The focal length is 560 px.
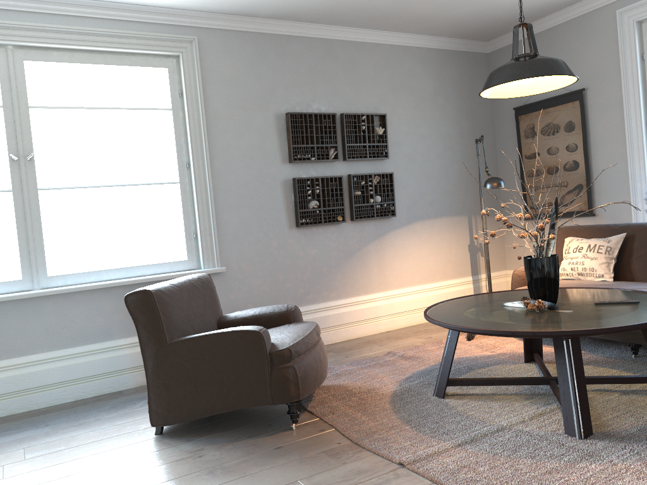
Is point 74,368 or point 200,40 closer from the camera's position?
point 74,368

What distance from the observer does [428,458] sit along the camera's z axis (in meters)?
2.38

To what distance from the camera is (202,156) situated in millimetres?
4320

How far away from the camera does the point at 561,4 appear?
4.86 metres

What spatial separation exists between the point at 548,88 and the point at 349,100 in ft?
7.13

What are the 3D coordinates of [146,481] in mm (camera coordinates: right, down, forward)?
(-773, 1060, 2445)

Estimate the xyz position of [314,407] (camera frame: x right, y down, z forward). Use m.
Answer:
(-0.05, 0.95, 3.17)

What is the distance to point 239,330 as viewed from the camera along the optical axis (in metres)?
2.85

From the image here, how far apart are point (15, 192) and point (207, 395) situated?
2.02 meters

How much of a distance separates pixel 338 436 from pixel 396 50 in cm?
380

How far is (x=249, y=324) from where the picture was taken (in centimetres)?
350

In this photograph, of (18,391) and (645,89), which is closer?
(18,391)

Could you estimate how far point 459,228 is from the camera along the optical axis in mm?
5638

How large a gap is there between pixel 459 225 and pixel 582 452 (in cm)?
351

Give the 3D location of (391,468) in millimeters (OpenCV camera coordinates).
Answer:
(284, 962, 2341)

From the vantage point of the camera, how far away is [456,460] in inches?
92.3

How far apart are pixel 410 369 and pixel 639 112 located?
289 centimetres

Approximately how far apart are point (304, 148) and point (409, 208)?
1.24 m

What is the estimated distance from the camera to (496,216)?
320 centimetres

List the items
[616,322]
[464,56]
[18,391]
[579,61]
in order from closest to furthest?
1. [616,322]
2. [18,391]
3. [579,61]
4. [464,56]

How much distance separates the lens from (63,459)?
2790 millimetres

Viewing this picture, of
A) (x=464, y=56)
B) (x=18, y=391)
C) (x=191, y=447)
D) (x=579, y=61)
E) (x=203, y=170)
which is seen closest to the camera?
(x=191, y=447)

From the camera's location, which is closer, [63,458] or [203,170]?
[63,458]
